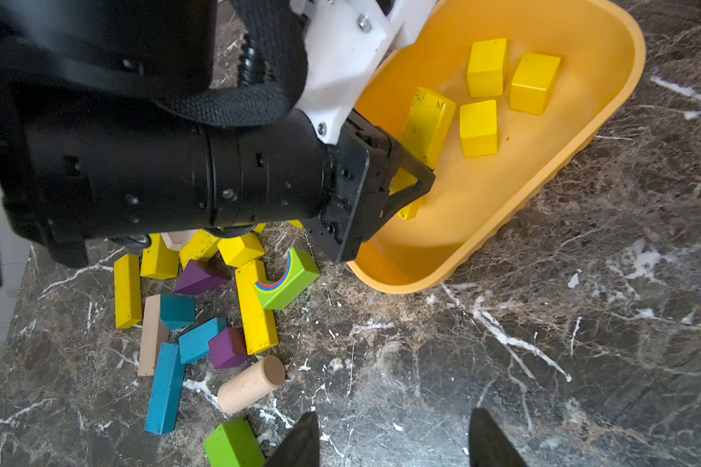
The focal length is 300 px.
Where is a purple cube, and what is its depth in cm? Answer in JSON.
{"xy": [229, 354], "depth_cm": 29.8}
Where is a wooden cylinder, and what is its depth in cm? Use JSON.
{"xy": [253, 384], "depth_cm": 28.1}
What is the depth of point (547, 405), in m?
0.222
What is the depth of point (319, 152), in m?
0.157
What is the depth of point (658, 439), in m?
0.197
